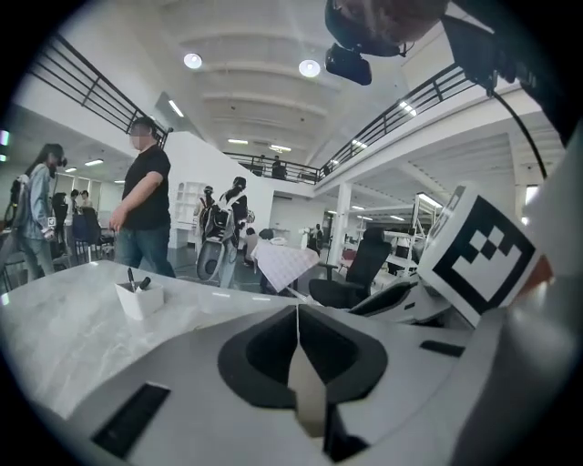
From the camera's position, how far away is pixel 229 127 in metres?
5.435

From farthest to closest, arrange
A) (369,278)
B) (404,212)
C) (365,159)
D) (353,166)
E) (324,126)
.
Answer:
(324,126), (353,166), (365,159), (404,212), (369,278)

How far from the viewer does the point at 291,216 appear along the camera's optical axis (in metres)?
5.998

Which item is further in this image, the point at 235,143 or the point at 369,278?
the point at 235,143

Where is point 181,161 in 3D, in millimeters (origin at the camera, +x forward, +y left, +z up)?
(3160, 3358, 2221)

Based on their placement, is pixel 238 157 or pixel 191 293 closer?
pixel 191 293

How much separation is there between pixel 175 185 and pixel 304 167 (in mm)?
4820

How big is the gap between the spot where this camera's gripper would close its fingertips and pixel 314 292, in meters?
1.220

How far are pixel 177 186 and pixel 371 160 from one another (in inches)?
198.41

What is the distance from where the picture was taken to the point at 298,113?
14.786 feet

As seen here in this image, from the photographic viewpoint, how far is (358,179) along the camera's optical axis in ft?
9.700

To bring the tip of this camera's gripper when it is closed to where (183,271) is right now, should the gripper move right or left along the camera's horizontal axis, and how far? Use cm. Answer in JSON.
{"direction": "left", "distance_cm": 193.8}

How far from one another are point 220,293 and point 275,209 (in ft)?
18.414

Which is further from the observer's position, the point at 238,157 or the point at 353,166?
the point at 238,157

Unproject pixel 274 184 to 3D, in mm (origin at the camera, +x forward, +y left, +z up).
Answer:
(5086, 701, 1961)

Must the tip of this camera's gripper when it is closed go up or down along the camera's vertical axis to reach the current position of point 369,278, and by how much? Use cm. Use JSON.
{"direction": "down", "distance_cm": 35.2}

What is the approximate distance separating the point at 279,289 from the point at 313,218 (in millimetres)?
4947

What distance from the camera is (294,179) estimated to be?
557.8cm

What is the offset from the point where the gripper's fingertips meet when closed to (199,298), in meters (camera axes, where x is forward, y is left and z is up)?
(0.286, 0.334, -0.169)

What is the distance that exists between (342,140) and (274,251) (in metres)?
6.091

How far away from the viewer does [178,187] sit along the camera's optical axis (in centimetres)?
322.3

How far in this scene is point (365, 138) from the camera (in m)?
3.043

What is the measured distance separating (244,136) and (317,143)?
153.93 inches

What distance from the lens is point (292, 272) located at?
1.508 meters

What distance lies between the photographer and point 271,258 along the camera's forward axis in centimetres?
146.3

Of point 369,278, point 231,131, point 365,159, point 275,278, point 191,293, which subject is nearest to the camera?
point 191,293

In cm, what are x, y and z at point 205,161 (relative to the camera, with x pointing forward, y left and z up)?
(333.6, 257.0, 216.1)
